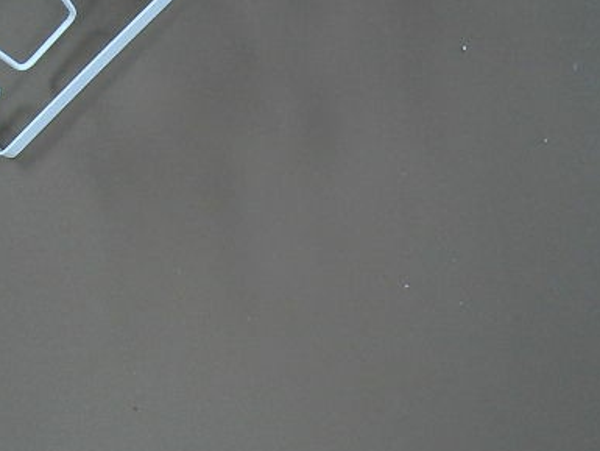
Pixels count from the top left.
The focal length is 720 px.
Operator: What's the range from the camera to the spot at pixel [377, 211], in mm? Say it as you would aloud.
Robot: three hundred ninety-eight millimetres
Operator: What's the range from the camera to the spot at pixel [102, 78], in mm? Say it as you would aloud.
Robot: four hundred five millimetres
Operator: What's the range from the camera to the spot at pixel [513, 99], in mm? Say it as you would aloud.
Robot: three hundred ninety-seven millimetres
